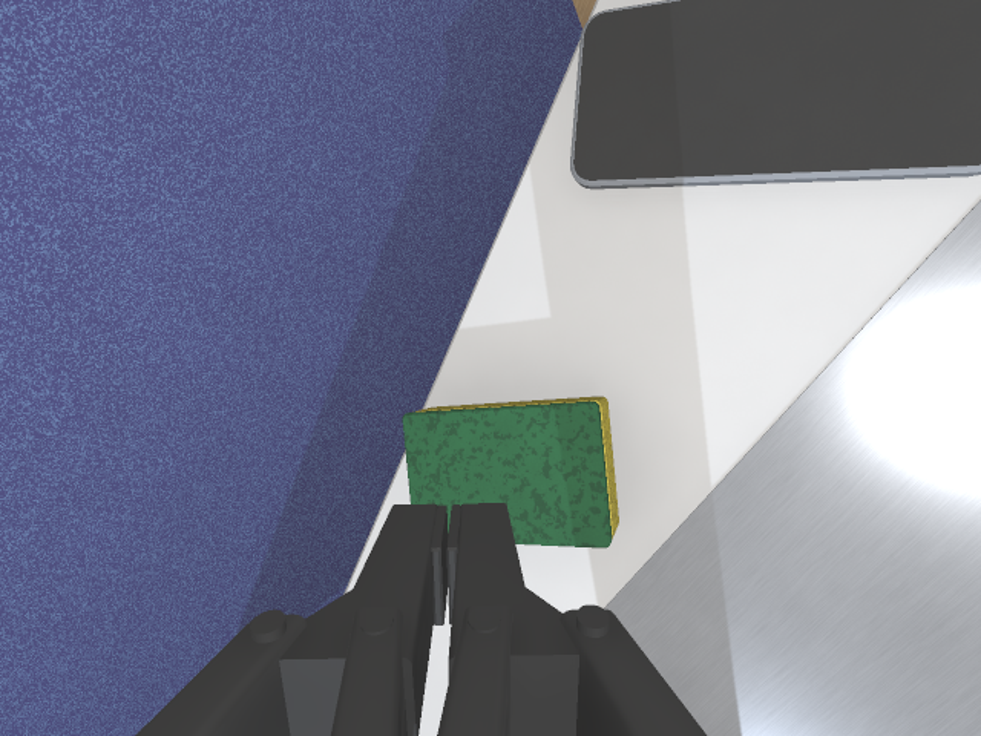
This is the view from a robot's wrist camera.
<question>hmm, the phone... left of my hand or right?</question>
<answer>right</answer>
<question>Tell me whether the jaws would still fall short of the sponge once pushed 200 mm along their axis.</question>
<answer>no</answer>
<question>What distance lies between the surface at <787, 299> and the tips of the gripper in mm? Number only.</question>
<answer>179</answer>
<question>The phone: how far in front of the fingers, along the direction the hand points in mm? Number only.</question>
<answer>128</answer>
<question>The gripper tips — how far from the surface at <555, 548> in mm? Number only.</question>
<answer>159</answer>
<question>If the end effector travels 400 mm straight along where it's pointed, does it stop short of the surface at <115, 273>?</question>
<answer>no</answer>
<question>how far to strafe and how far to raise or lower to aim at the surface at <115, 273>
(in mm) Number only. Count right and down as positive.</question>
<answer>-242, -33</answer>
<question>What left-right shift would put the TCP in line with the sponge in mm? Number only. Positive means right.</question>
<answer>23</answer>
